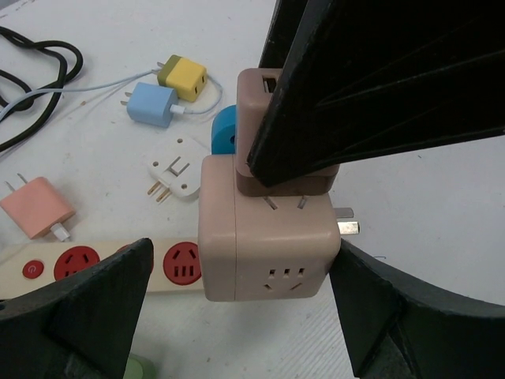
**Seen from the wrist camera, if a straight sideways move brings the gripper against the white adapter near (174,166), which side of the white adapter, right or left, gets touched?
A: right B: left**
A

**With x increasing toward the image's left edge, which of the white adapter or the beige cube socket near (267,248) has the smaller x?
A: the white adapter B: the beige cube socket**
B

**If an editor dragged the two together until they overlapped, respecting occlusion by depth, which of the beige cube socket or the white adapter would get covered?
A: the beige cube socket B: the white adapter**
B

